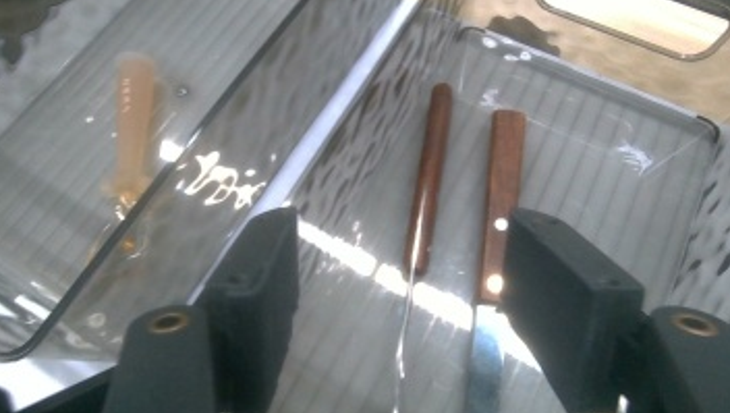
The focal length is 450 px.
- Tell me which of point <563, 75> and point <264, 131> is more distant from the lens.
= point <563, 75>
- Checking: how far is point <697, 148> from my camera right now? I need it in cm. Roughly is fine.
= 24
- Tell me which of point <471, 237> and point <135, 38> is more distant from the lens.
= point <135, 38>
